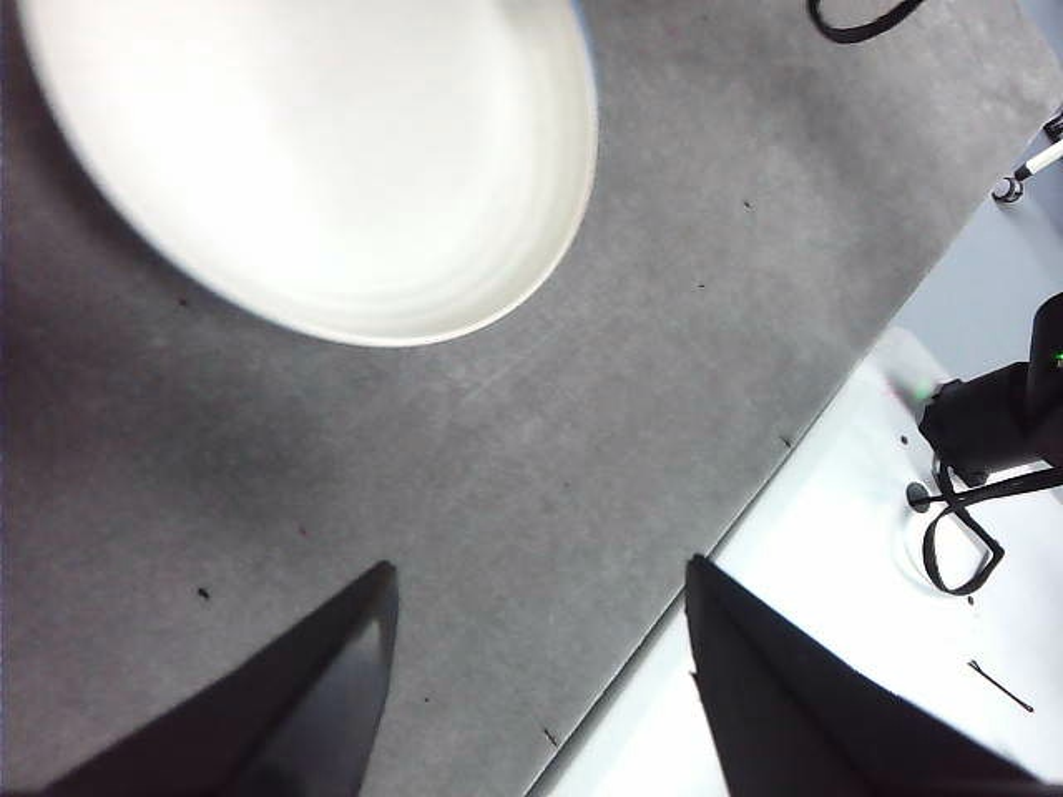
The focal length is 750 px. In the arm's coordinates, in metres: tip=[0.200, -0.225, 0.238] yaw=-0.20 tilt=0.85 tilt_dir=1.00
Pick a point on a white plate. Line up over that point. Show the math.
White plate: pixel (316, 150)
Spot straight below the gripper: (344, 676)
Offset right in the image ≈ -0.041 m
Offset up in the image ≈ 0.210 m
Image right, in the arm's axes = (cos(yaw), sin(yaw)) = (cos(-0.20), sin(-0.20)) = (0.980, -0.199)
Image up, in the arm's axes = (-sin(yaw), cos(yaw)) = (0.199, 0.980)
Move = offset right × image right + offset up × image up = -0.041 × (0.980, -0.199) + 0.210 × (0.199, 0.980) = (0.002, 0.214) m
New position = tip + move = (0.200, -0.225) + (0.002, 0.214) = (0.202, -0.011) m
Distance to move = √(0.002² + 0.214²) = 0.214 m
Lined up already (within 0.02 m)? 0.214 ≥ 0.02, so no
